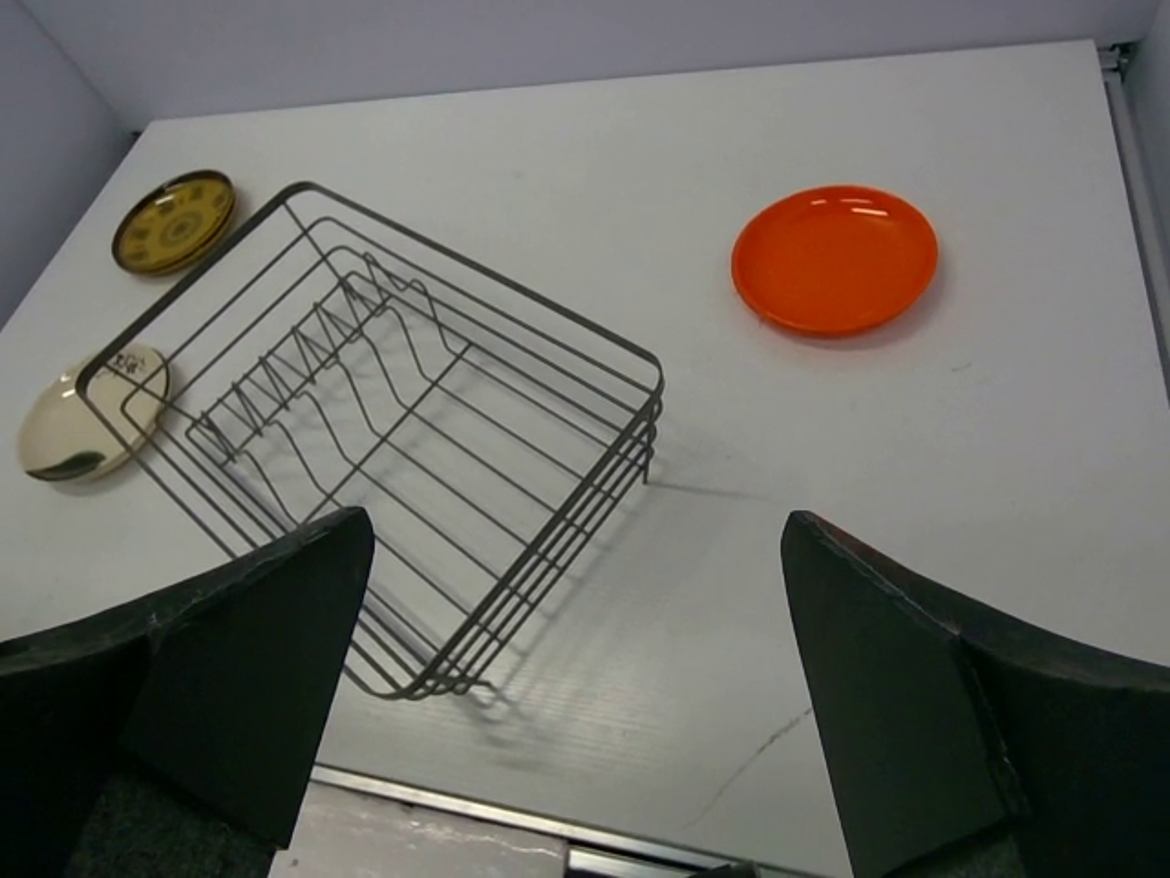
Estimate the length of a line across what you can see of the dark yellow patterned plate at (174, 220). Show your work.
Actual span ≈ 14.8 cm
Edges: (121, 266), (231, 184)
Span in pixels = √((231 - 121)² + (266 - 184)²) = 137 px
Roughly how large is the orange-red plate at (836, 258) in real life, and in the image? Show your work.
Actual span ≈ 15.6 cm
Edges: (732, 261), (938, 261)
Span in pixels = 938 - 732 = 206 px
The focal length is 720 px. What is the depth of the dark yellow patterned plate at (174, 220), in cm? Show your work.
Distance = focal length · actual span / span in pixels = 720 · 14.8 / 137 = 77.8 cm
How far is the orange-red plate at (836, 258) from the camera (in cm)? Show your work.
Distance = focal length · actual span / span in pixels = 720 · 15.6 / 206 = 54.5 cm
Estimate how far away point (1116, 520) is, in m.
0.436
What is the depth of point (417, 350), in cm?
63.1
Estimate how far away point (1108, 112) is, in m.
0.596
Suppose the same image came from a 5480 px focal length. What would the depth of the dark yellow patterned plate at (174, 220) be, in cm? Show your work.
Distance = focal length · actual span / span in pixels = 5480 · 14.8 / 137 = 592.0 cm
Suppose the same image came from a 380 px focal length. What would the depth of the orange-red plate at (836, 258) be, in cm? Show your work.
Distance = focal length · actual span / span in pixels = 380 · 15.6 / 206 = 28.8 cm
